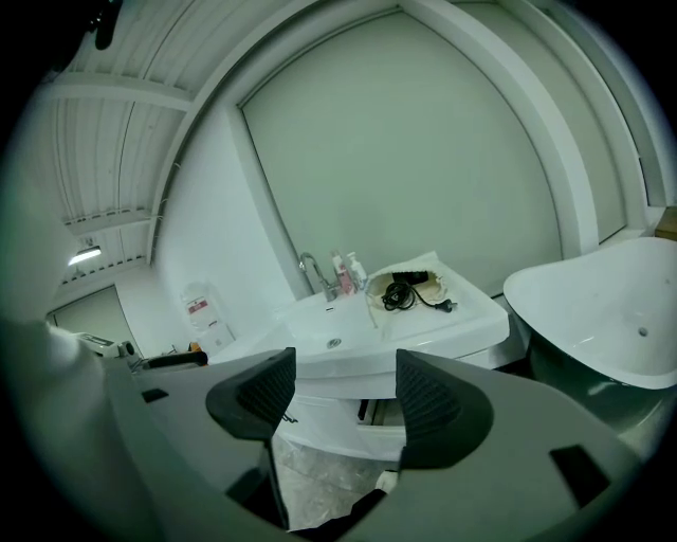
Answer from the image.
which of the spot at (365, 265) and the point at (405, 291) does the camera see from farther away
the spot at (365, 265)
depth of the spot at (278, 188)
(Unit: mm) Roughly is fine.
around 955 mm
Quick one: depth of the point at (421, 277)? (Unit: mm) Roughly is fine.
around 442 mm
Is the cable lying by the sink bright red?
No, the cable is black.
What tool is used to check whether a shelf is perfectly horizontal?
A spirit level.
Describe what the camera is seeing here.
A wide fisheye view shows a white sink with a metal faucet, some bottles beside it, and a pale container holding a dark item with a coiled black cable and plug. A bathtub stands to the right, and large pale panels cover the wall behind. The two dark jaws of a gripper reach in from the bottom.
